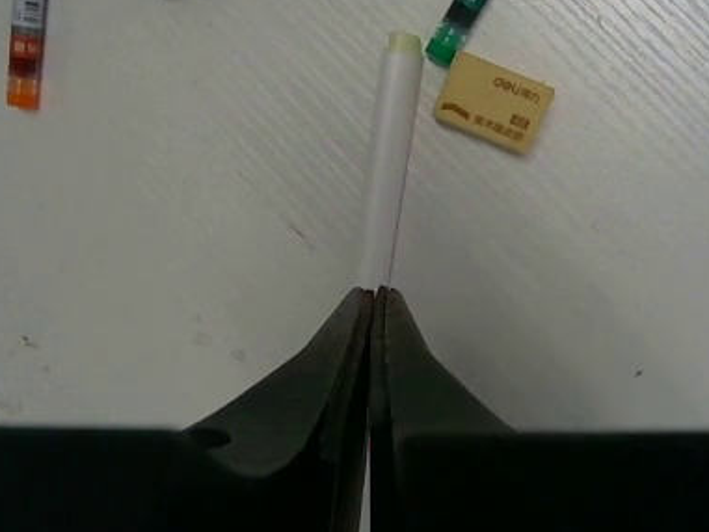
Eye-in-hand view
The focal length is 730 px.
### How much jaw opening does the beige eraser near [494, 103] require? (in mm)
about 22 mm

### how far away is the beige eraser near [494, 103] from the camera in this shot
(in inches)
about 8.8 in

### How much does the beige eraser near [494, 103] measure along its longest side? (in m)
about 0.031 m

